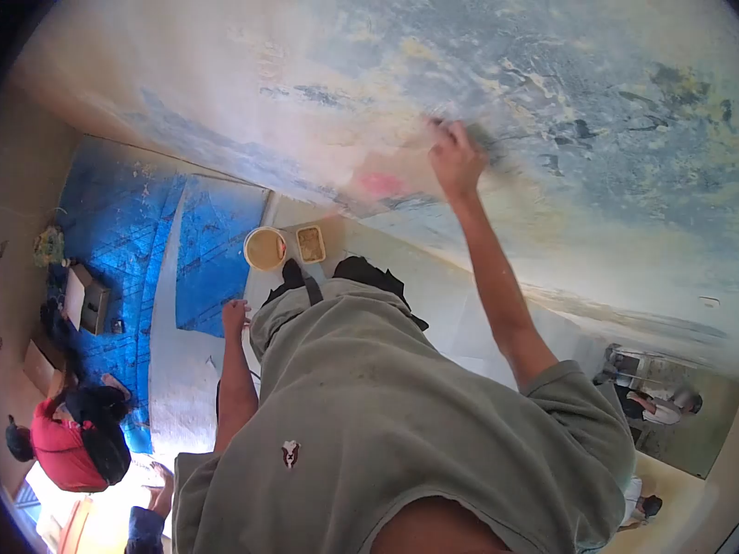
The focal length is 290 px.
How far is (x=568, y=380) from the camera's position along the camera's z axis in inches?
8.76

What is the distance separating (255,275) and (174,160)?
0.748 m

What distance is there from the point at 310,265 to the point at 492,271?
1.079 meters

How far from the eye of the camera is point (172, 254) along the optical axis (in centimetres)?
116.0

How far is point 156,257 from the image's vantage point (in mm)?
1132

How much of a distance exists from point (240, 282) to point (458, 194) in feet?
3.817

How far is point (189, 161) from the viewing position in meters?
1.071

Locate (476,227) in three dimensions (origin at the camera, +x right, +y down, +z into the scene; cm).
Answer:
(16.3, -7.7, 41.0)

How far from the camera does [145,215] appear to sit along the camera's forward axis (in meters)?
1.067

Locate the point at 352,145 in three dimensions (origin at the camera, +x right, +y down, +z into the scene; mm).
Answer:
(-42, -295, 588)

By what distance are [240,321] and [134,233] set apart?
42.86 inches

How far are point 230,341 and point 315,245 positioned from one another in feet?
2.911

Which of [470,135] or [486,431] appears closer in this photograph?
[486,431]

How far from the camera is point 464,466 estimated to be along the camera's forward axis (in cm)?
15.7

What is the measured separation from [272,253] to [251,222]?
0.190 metres

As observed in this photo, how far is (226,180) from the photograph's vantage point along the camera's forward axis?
3.857 ft

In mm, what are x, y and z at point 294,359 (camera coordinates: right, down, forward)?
(-96, 104, 340)

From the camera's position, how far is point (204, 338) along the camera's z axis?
1.293 meters

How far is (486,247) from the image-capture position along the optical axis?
16.04 inches
